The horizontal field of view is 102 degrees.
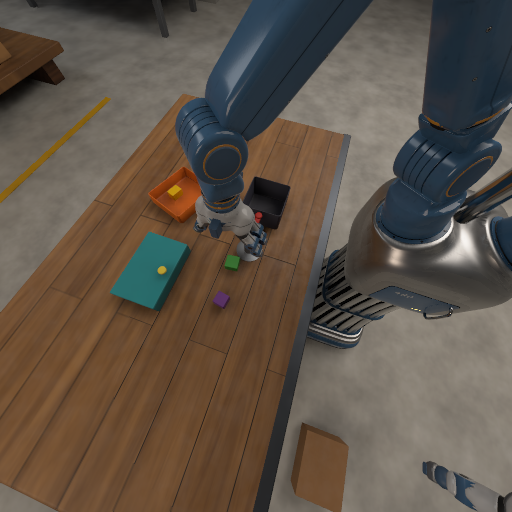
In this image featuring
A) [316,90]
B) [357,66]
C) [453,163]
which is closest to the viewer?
[453,163]

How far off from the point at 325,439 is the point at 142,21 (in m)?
5.268

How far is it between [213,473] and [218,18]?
16.439ft

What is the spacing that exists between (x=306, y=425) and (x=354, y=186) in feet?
6.171

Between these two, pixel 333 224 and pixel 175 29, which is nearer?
pixel 333 224

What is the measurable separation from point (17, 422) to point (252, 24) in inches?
36.02

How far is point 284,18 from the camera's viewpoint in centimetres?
15.7

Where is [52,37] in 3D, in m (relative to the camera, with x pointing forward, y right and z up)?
(2.773, -2.745, 2.947)

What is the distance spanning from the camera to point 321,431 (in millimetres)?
1141

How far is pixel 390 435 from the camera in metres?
1.175

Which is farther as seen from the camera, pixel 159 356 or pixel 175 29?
pixel 175 29

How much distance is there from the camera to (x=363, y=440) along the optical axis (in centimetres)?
116.1

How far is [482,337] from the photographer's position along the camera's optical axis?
1.412m

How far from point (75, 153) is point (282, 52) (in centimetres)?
260.9

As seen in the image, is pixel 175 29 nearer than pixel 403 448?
No

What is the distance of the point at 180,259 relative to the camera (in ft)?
2.157

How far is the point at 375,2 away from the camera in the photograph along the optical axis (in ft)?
12.038

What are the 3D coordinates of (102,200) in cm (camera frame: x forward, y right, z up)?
(78.8, -58.8, 21.3)

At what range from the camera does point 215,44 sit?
9.395 feet

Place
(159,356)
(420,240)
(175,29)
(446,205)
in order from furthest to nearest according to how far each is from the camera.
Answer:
1. (175,29)
2. (159,356)
3. (420,240)
4. (446,205)

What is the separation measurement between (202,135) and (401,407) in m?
1.722

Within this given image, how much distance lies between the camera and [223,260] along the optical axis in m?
0.708

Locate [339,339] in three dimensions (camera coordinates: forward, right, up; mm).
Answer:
(1201, 488, -488)
